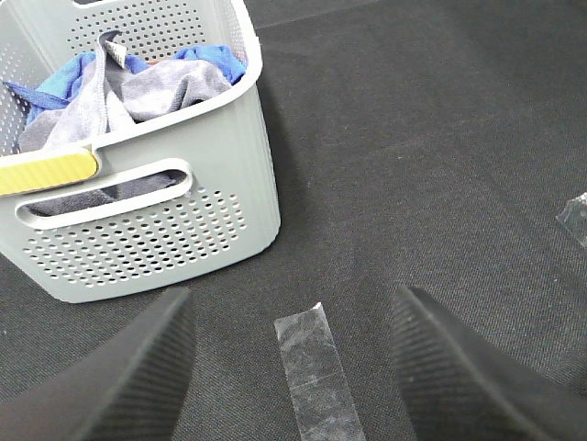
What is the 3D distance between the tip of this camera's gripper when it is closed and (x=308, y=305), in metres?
0.288

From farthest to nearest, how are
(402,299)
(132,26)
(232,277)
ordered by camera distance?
(132,26), (232,277), (402,299)

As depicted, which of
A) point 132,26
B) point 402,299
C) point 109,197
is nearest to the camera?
point 402,299

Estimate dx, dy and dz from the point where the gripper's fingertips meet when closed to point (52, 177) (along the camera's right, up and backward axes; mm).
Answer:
(-151, 46, -168)

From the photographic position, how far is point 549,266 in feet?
1.296

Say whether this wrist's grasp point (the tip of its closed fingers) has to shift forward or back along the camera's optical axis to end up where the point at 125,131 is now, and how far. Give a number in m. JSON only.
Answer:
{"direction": "forward", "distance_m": 0.162}

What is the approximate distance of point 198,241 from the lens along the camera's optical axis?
389 mm

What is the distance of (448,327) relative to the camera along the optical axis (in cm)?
9.4

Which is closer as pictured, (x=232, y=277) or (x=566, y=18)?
(x=232, y=277)

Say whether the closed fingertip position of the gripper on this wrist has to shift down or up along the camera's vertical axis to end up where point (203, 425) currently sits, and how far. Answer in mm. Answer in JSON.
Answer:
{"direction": "down", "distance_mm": 140}

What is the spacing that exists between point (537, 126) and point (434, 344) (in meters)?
0.494

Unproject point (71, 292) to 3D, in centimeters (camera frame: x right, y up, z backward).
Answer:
(-19.6, -8.2, -40.7)

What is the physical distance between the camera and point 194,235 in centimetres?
38.1

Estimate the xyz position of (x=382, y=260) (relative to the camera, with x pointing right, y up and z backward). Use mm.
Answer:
(84, -56, -421)

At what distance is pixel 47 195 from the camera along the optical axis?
30.5cm

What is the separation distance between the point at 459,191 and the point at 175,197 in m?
0.286

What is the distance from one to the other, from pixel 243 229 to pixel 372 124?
0.235 metres

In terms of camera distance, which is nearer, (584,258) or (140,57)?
(584,258)

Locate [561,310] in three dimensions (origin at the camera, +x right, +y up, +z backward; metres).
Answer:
(0.218, -0.089, -0.368)

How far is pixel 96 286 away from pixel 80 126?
0.144m

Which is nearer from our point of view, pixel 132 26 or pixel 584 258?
pixel 584 258

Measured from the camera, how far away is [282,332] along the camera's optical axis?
1.274 ft

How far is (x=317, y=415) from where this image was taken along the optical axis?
34.2 cm

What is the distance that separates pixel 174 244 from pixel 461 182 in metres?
0.293

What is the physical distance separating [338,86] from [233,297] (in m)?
0.325

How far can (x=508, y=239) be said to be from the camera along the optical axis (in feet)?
1.371

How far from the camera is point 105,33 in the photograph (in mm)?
543
